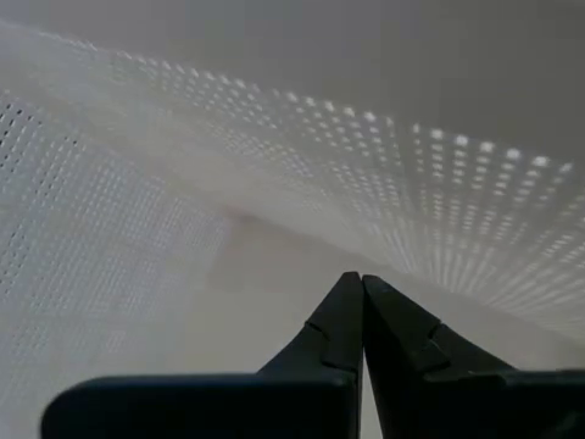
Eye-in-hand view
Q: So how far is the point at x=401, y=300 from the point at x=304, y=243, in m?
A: 0.175 m
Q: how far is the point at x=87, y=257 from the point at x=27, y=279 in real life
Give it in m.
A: 0.026 m
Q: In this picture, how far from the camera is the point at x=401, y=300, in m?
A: 0.084 m
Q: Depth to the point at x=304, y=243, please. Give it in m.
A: 0.258 m
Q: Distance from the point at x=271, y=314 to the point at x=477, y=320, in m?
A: 0.125 m
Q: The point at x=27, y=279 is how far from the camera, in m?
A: 0.181 m
